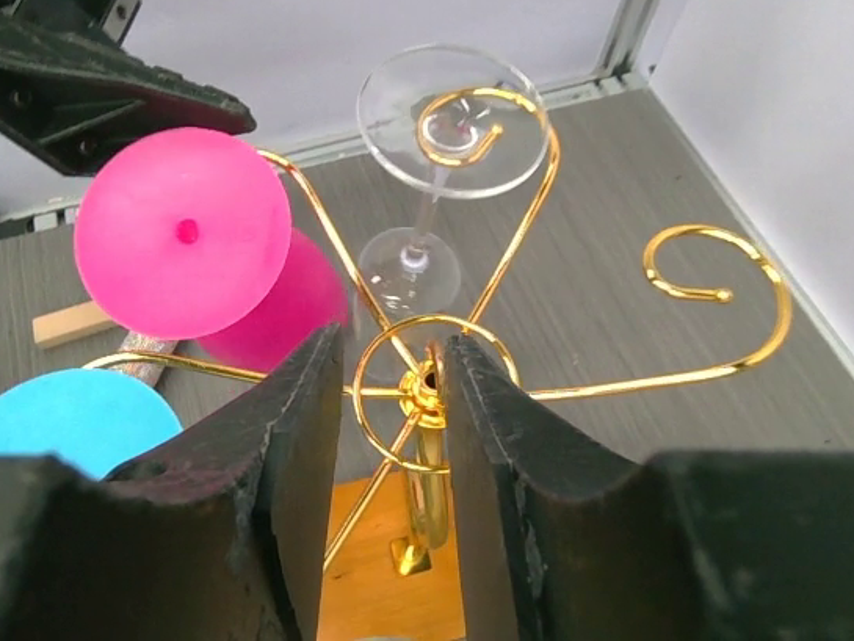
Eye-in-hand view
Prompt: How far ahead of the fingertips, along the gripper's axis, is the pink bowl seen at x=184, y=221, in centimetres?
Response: Something like 8.1 cm.

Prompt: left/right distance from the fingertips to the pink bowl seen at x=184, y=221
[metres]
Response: Best guess: 0.074 m left.

